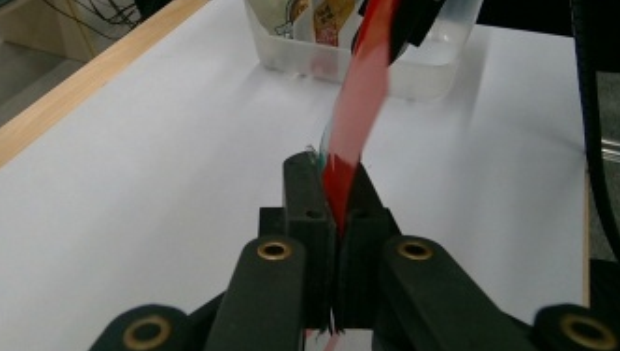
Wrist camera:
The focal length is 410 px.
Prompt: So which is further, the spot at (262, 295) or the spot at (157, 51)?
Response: the spot at (157, 51)

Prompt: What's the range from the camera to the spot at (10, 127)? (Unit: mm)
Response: ~444 millimeters

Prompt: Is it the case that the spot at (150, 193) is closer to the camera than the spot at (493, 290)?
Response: no

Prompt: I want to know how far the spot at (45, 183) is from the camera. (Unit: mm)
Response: ~359 millimeters

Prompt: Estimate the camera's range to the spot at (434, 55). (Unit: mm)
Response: ~470 millimeters

